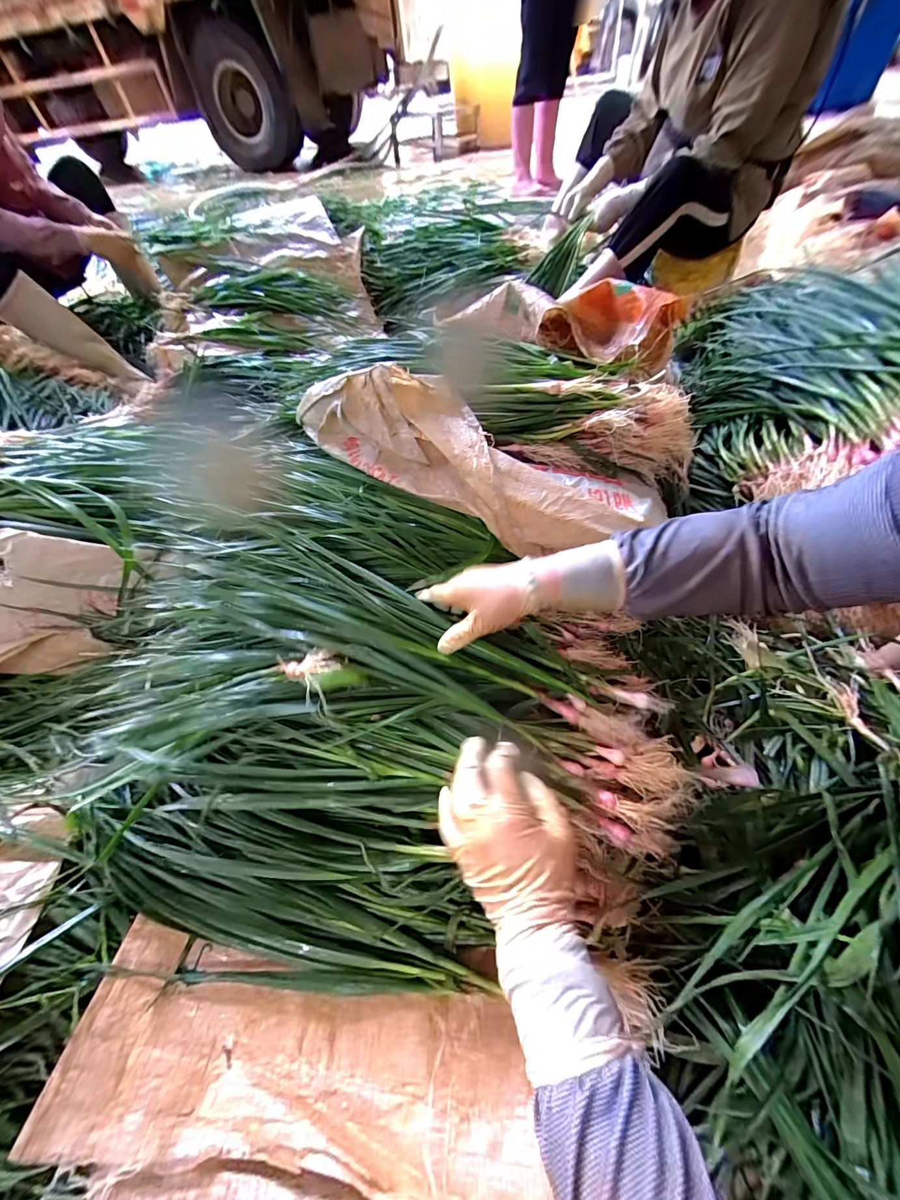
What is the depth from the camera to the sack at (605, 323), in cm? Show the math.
Edges: (544, 311), (672, 353)
True span parallel to the image plane ~ 22.7 cm
Apparent span = sqrt((672 - 544)**2 + (353 - 311)**2) = 135 px
Focal length ~ 390 px
Distance from the camera = focal length * true span / apparent span = 390 * 22.7 / 135 = 65.6 cm
